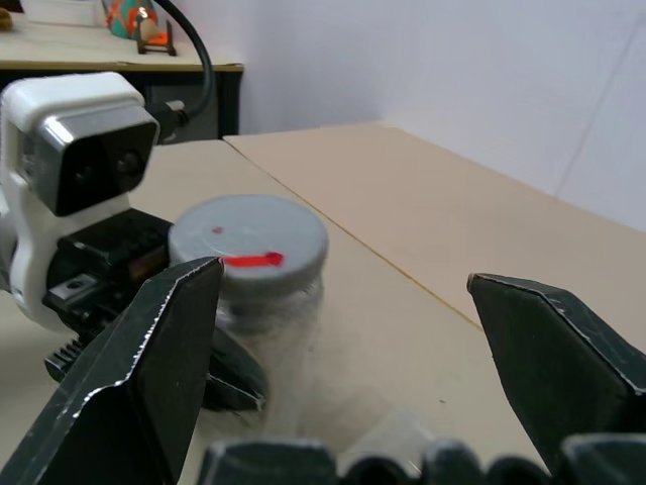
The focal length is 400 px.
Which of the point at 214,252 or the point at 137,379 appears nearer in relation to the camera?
the point at 137,379

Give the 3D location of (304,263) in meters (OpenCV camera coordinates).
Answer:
(-0.004, 0.006, 0.117)

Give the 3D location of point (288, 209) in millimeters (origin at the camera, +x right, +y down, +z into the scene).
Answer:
(-10, -12, 142)

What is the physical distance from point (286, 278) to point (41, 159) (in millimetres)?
90

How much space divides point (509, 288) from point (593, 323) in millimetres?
19

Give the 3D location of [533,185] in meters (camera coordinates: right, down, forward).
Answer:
(0.358, -0.095, 0.654)

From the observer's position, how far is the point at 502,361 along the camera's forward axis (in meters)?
0.09

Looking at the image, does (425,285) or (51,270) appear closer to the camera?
(51,270)

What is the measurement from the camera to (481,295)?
97mm

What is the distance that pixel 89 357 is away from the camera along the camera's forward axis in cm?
6.0

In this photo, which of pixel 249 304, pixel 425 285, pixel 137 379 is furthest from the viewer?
pixel 425 285

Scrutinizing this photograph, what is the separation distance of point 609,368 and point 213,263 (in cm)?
7.9

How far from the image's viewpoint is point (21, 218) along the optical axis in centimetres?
14.6

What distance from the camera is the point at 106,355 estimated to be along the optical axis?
0.06m

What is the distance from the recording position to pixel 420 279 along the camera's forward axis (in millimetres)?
383

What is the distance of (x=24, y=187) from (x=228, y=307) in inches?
3.54

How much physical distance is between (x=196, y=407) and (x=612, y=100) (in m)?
0.68

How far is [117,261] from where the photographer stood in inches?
5.89

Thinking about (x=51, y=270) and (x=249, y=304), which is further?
(x=51, y=270)

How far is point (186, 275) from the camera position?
79 millimetres

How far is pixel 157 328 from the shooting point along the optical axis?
0.06 metres

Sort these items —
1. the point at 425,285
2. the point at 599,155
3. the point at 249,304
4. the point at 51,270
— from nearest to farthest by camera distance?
the point at 249,304 < the point at 51,270 < the point at 425,285 < the point at 599,155

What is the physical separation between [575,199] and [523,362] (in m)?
0.65
